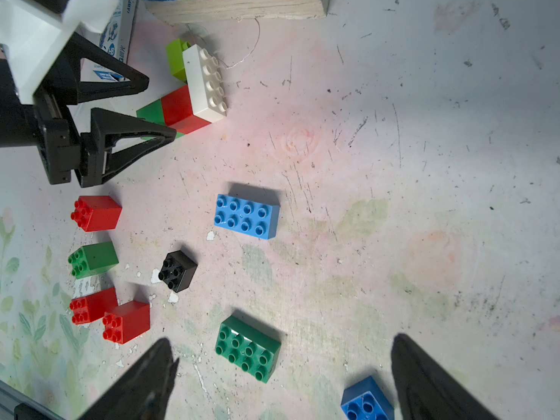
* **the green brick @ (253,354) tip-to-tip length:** 6.5cm.
